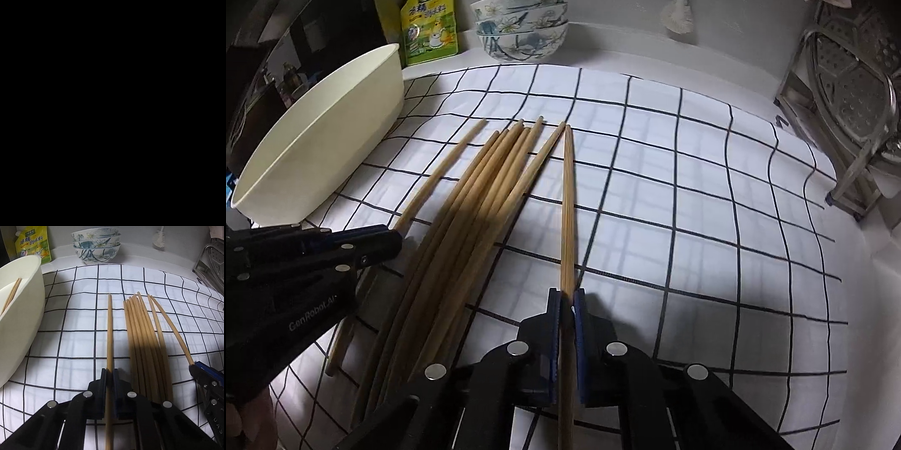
Given the checked cloth located at [81, 322] and pixel [125, 428], return the one farther from the camera.
the checked cloth located at [81, 322]
Which is further off, pixel [28, 291] or pixel [191, 395]?
pixel [191, 395]
What's the spatial distance between pixel [181, 286] and pixel [125, 428]? No need to be exact.
11 in
How much distance separates the camera from the cream oval basin located at [34, 279]? No need to be exact.
4 in
